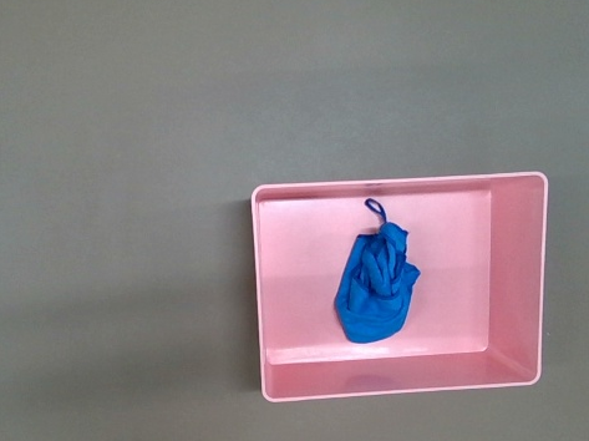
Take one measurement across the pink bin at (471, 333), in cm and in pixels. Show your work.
Actual span: about 32.9 cm
Edges: (257, 293), (542, 280)
Span in pixels = sqrt((542 - 257)^2 + (293 - 280)^2) = 285 px
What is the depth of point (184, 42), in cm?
56.7
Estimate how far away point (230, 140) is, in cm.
58.7
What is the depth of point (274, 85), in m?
0.58
